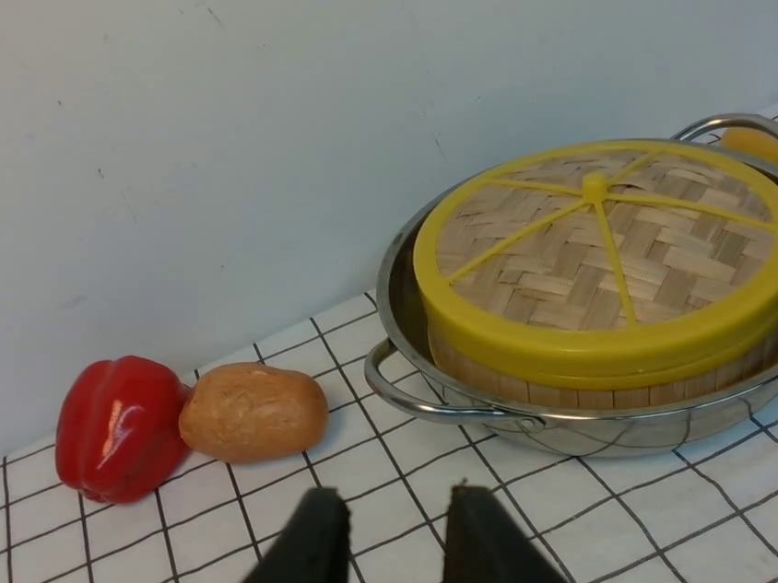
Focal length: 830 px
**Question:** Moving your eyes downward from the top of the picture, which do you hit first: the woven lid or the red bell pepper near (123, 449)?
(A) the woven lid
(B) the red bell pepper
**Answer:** (A) the woven lid

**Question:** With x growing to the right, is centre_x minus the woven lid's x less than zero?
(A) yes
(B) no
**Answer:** (A) yes

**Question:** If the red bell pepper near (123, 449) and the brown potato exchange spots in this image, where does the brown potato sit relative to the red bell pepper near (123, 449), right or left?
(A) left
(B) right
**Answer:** (A) left

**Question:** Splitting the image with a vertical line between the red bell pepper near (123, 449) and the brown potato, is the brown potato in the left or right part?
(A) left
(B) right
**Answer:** (B) right

